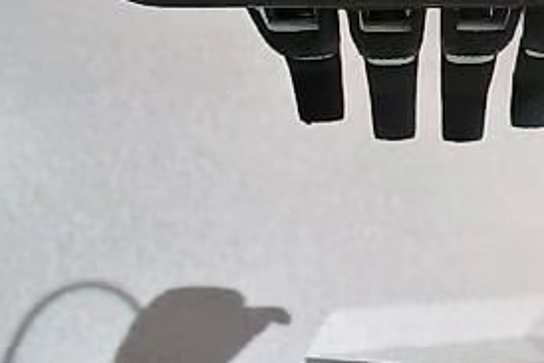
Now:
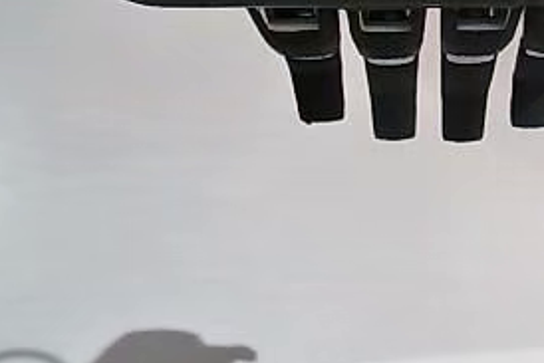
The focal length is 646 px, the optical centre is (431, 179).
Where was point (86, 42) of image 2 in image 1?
out of view
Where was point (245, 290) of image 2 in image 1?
[204, 231]
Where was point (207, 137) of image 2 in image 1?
[165, 69]
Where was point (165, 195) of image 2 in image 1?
[118, 129]
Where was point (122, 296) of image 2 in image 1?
[67, 235]
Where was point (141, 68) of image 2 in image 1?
out of view
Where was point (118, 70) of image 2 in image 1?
out of view
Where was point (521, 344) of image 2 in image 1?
[505, 292]
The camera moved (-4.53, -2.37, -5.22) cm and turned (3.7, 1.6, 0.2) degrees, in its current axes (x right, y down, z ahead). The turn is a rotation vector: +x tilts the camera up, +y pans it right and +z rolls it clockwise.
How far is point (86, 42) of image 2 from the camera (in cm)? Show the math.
In image 1: out of view, so can't triangulate
Depth ≈ 71.5 cm
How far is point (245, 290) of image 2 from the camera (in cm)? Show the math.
In image 1: (204, 231)
Lens distortion: small
Without the rotation = (204, 231) rotated by (-3.7, -1.6, -0.2) degrees = (182, 275)
Disparity in x = 182 - 245 = -63 px
Pixels from centre = 182 - 431 = -249 px
Depth = (focal length · move right - pixels from centre · move ahead) / disparity = (646 · (-4.53) - (-249) · (-5.22)) / (-63) = (-2926.38 - 1299.78) / (-63) = -4226.16 / (-63) = 67.1 cm
